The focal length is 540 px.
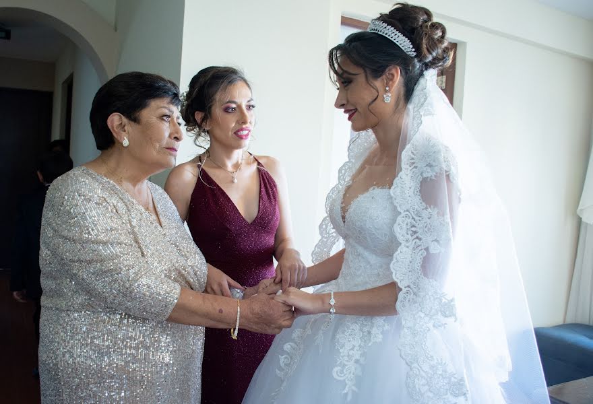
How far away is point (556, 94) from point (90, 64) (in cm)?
430

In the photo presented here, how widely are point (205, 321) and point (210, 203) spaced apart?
28.3 inches

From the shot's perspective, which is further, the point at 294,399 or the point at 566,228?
the point at 566,228

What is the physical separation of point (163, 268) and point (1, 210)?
779 cm

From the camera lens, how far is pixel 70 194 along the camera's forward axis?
1402 mm

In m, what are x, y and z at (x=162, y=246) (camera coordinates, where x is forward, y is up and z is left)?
(1.57, -0.13, 0.39)

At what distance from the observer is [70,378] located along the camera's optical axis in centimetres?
144

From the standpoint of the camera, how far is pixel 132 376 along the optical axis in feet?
4.88

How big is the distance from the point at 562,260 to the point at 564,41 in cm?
190

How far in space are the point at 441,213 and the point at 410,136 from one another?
0.24 meters

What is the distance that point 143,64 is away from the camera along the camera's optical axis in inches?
134

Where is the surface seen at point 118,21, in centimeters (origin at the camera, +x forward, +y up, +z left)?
(407, 135, 133)

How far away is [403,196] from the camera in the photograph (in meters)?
1.47

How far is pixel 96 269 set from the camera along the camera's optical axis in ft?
4.53

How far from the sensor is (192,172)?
220cm

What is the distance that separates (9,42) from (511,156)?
6.68m

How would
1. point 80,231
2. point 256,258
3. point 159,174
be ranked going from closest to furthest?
1. point 80,231
2. point 256,258
3. point 159,174

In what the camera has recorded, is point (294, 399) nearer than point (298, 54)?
Yes

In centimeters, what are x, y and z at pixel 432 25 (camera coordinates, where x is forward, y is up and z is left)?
(163, 53, -41)

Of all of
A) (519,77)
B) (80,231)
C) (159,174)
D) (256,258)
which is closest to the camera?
(80,231)

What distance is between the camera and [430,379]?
1.38 metres

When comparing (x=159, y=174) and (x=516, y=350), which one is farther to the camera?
(x=159, y=174)

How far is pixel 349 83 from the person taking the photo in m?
1.67
